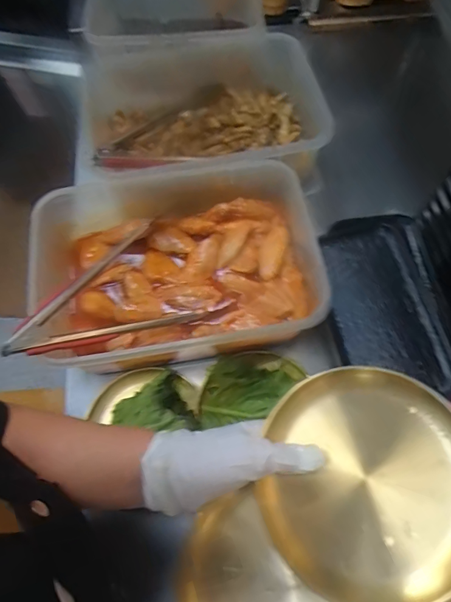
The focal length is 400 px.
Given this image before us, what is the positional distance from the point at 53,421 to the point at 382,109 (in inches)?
42.82

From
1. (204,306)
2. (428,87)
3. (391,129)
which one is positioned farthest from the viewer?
(391,129)

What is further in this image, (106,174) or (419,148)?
(419,148)

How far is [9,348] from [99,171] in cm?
27.2

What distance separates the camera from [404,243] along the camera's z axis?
0.54m

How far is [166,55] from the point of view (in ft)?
2.26

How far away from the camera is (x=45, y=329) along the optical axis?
461mm

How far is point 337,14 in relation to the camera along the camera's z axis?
81.7 centimetres

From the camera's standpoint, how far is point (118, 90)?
0.80 meters

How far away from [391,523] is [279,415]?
11.1cm

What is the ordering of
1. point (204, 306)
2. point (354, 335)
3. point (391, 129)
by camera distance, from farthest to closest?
point (391, 129) > point (204, 306) > point (354, 335)

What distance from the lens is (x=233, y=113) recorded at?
676 mm

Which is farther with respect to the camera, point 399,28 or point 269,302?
point 399,28

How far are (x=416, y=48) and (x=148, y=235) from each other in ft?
2.59

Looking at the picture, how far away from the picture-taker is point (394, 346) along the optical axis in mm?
494

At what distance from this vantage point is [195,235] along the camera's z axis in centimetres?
57.9

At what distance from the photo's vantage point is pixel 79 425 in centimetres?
36.3

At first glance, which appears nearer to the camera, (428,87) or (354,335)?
(354,335)

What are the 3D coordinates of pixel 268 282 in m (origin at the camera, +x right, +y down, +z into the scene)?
(0.059, -0.025, 0.548)

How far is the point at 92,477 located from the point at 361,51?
1.00m

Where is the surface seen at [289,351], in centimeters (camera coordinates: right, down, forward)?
(8.9, 6.9, 55.9)

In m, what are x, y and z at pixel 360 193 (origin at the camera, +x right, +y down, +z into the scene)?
(0.428, -0.342, 1.280)

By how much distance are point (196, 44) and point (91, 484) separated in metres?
0.70
